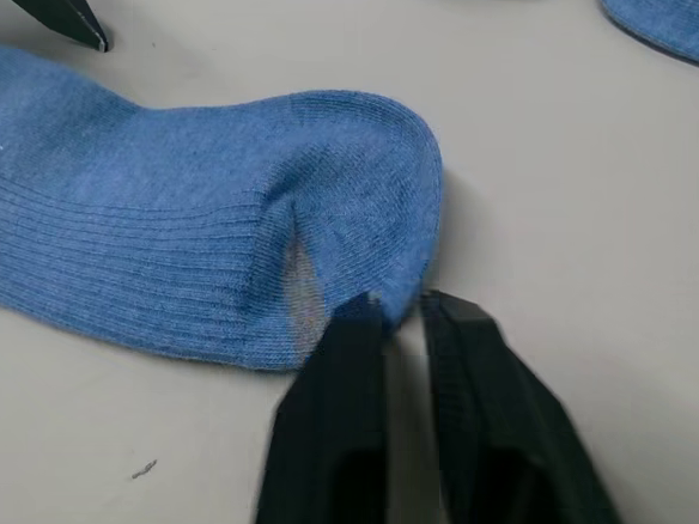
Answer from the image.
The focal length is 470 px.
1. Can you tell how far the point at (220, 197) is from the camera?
11.7 cm or so.
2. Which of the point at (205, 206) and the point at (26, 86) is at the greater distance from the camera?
The point at (26, 86) is further.
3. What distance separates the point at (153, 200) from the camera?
It's roughly 12.5 cm from the lens.
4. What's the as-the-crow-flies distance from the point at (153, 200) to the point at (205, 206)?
That's roughly 1.8 cm.
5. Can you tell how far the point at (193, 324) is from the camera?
I'd estimate 10.3 cm.
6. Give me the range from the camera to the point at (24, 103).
The camera is 14.7 cm from the point at (24, 103).
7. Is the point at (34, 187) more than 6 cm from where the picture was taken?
yes
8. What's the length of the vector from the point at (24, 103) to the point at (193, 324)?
Approximately 10.3 cm.
